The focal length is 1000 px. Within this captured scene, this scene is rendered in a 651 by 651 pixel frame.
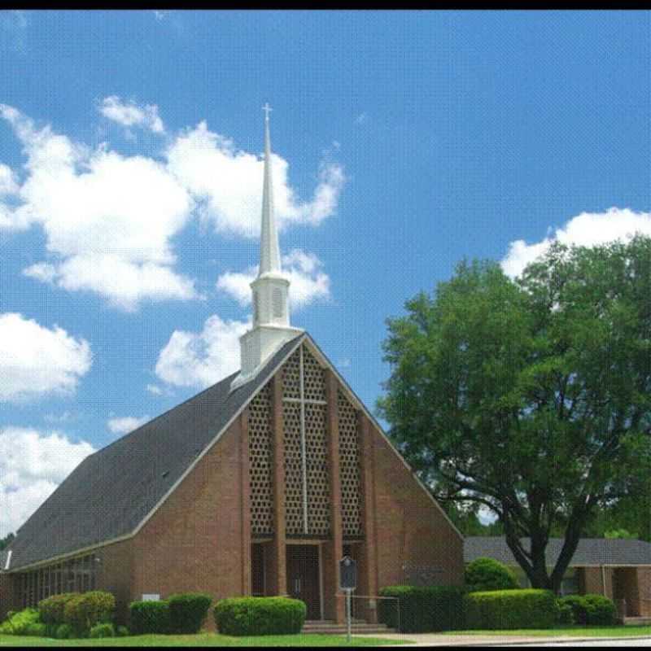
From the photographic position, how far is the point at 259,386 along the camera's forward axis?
113ft

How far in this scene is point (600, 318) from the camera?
34.9 m

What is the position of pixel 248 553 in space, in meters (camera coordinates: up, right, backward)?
(-7.52, -2.53, -32.84)

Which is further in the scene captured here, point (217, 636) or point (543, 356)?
point (543, 356)

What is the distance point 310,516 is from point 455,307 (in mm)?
9057

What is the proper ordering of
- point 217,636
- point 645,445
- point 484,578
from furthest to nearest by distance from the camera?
point 484,578 → point 645,445 → point 217,636

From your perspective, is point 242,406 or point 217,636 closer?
point 217,636

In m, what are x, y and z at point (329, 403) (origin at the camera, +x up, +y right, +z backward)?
(-2.80, 0.13, -35.88)

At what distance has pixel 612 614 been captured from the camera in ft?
126

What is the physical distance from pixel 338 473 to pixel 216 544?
5.16 metres

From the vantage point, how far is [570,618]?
36938 mm

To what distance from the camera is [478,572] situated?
3994 cm

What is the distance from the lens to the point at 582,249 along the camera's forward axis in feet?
121

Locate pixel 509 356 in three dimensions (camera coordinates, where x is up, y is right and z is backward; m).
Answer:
(-1.07, 6.46, -35.12)

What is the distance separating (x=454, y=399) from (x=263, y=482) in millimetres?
7788

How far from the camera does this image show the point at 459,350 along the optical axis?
36.1 m

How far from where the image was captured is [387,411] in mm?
38656

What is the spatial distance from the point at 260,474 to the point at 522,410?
9.79m

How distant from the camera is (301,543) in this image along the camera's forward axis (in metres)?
34.6

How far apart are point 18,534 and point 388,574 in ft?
93.5

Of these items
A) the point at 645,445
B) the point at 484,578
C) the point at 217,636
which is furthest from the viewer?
the point at 484,578

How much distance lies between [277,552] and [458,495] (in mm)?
9333
